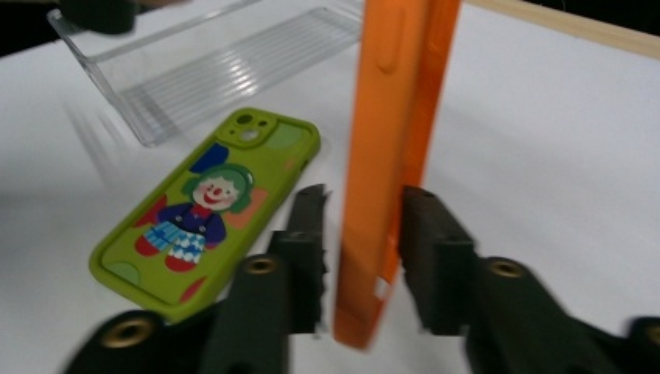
Prompt: How far back from the lens is the case at (x=389, y=117)?
Response: about 67 millimetres

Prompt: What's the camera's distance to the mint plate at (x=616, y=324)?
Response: not in this picture

Prompt: what depth is pixel (x=554, y=169) at
Response: about 209 millimetres

Prompt: How far is pixel (x=27, y=304) from me, looking through this camera?
Response: about 182 millimetres

